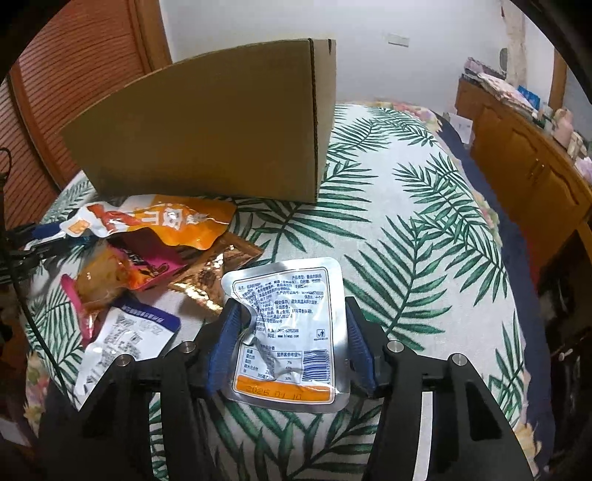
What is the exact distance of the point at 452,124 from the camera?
4.219ft

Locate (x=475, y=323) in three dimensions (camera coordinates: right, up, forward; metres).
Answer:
(0.122, -0.052, 0.107)

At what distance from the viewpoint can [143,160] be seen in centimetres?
17.0

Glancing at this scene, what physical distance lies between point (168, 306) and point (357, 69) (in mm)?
2055

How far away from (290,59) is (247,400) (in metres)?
0.18

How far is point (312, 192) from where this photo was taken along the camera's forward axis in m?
0.17

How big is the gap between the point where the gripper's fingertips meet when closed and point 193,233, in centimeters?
8.1

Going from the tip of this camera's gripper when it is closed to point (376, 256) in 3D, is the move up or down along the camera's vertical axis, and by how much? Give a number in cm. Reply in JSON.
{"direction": "up", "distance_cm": 2.9}

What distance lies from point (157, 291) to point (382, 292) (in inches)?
6.07

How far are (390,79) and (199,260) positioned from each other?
6.890ft

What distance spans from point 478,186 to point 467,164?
0.471 feet

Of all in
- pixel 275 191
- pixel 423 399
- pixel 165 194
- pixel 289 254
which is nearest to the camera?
pixel 423 399

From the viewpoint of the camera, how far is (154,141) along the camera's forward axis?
15.1 cm

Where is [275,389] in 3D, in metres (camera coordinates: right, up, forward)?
(-0.007, -0.070, 0.095)

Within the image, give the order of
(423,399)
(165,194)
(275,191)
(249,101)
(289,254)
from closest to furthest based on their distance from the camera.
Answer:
1. (423,399)
2. (249,101)
3. (289,254)
4. (275,191)
5. (165,194)

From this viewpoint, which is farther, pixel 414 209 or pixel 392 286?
pixel 414 209

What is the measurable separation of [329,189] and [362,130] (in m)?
0.14

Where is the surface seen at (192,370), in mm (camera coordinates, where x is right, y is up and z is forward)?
(-35, -45, 68)

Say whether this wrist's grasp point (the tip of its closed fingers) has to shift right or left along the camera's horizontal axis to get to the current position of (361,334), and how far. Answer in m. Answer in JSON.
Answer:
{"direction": "right", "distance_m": 0.029}

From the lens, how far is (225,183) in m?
0.18

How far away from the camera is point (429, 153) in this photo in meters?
0.23

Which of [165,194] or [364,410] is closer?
[364,410]

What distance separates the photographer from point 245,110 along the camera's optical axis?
122mm

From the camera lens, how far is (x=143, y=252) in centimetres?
15.3

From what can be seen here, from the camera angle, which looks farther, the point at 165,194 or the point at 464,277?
the point at 165,194

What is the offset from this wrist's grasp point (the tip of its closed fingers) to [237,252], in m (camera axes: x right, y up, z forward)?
(-0.036, 0.032, 0.018)

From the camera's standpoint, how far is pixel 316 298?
11.2 cm
